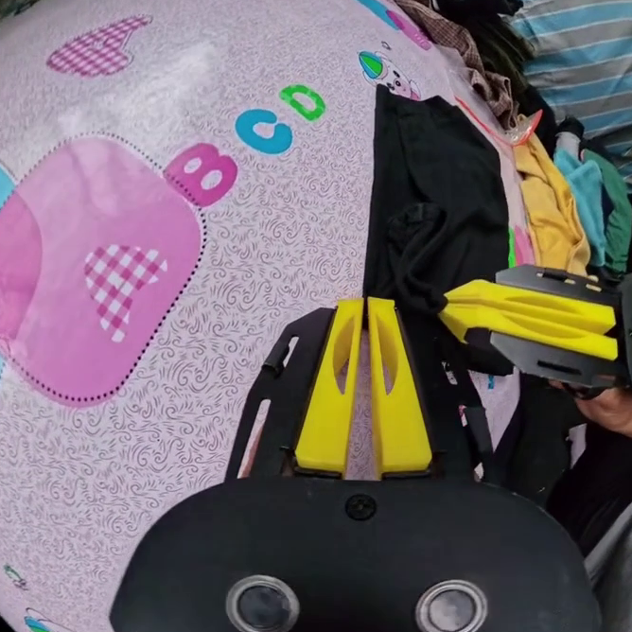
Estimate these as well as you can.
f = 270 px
<question>What distance separates pixel (x=152, y=339) from the camera (cm)?</question>
<answer>15.9cm.</answer>
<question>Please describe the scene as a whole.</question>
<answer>Two grippers with yellow fingers are positioned at a piece of dark fabric lying on a patterned pink covering. Further clothes in several colors are piled along the right side, near a blue striped fabric. Part of a person's hand is visible at the right edge.</answer>
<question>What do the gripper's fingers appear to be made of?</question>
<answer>The fingers appear to be made of molded or printed plastic.</answer>
<question>I want to know how far pixel (x=284, y=491) is from the camera. Measure in cm.</question>
<answer>5.2cm.</answer>
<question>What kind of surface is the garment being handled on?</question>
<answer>It lies on a pale pink sheet-like covering printed with swirls, letters and cartoon-style shapes.</answer>
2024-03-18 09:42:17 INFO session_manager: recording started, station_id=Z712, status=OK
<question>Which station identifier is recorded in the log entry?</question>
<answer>Z712</answer>
